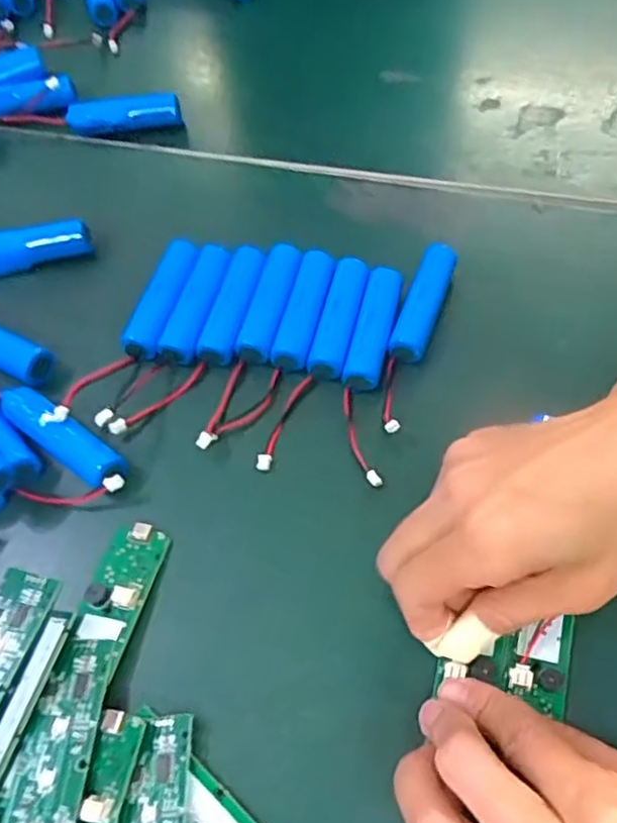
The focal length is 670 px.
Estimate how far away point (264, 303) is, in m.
0.343
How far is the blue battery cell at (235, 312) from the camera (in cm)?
35.2
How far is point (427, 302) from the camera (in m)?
0.342
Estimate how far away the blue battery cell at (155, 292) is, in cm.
35.2
